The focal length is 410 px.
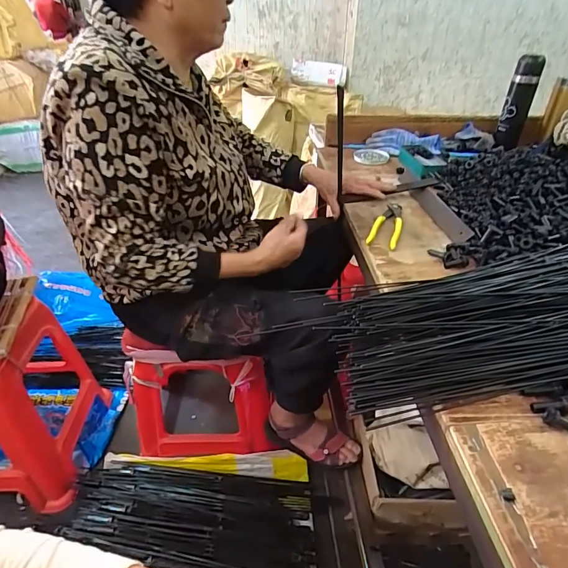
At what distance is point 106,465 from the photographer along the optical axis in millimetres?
1082

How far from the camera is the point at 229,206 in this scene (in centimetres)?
77.0

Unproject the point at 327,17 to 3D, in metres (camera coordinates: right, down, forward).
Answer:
(0.255, -1.549, 2.360)

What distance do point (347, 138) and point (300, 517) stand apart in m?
1.00

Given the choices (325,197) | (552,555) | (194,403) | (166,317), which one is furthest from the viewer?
(194,403)

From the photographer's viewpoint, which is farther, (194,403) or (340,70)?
(340,70)

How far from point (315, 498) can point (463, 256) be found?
0.74m

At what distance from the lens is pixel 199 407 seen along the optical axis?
4.208 ft

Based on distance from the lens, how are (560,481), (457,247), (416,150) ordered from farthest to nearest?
(416,150) → (457,247) → (560,481)

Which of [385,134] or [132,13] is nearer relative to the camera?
[132,13]

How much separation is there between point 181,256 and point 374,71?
2294 mm

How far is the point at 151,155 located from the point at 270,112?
1.43 metres

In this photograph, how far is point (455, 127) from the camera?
110.5 cm

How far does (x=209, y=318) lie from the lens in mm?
751

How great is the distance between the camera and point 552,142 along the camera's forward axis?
102.1cm

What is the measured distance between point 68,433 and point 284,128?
1.58 meters

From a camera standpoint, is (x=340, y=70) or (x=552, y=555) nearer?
(x=552, y=555)

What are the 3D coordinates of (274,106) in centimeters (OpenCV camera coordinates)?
(-4.5, -82.1, 187.7)

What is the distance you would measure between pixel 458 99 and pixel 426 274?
7.420 ft

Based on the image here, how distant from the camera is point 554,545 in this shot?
0.33 metres

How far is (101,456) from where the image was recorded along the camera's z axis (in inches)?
44.90

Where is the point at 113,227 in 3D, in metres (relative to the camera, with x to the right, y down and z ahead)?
(-0.261, -0.086, 0.621)

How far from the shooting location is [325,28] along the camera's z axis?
2.44 m
